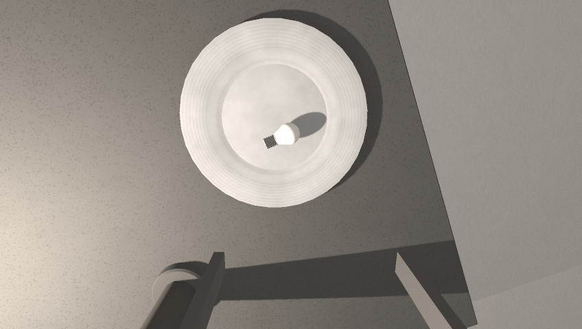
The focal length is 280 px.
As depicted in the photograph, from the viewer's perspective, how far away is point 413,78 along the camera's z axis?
112.1 centimetres

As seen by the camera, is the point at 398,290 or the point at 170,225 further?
the point at 398,290

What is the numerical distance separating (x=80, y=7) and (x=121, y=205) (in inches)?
10.79

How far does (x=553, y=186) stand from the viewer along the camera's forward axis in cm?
123.9

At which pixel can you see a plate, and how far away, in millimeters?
(265, 96), 396 millimeters

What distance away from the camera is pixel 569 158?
47.77 inches

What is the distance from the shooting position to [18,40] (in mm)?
375

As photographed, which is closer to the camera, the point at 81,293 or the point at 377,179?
the point at 377,179

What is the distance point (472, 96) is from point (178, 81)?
1.171m

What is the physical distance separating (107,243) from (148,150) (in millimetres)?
167

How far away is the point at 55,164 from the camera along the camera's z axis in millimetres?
413

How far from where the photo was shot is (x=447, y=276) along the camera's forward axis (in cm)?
47.3

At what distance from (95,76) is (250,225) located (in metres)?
0.301

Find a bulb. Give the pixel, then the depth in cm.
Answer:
(283, 136), 38.1 cm

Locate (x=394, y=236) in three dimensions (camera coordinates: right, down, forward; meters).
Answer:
(0.165, 0.116, 0.454)

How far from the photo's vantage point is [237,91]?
0.394m

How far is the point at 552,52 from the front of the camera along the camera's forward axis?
43.87 inches

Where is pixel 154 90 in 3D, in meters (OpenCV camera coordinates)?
(-0.190, -0.103, 0.394)
